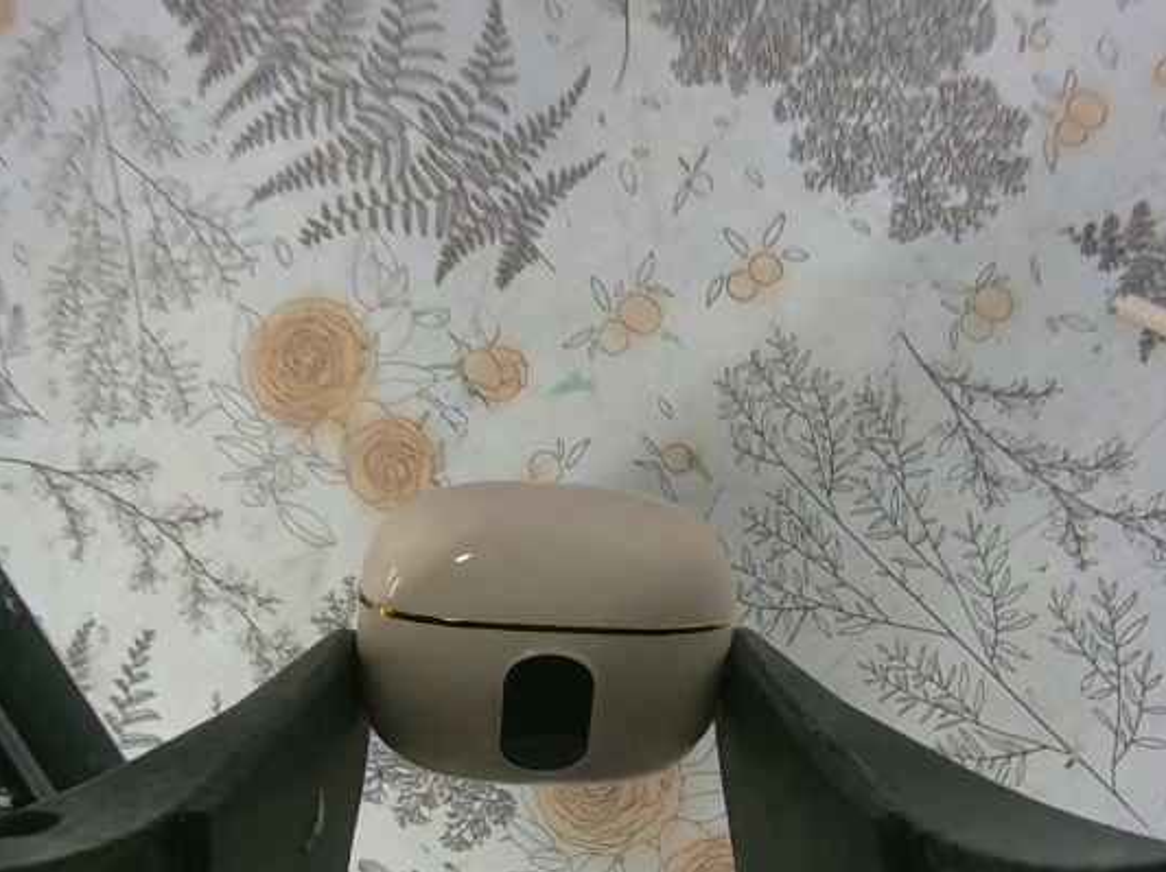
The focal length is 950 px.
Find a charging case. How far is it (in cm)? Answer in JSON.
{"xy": [547, 599], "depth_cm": 12.5}
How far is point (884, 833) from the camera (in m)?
0.073
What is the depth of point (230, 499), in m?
0.279
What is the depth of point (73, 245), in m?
0.298
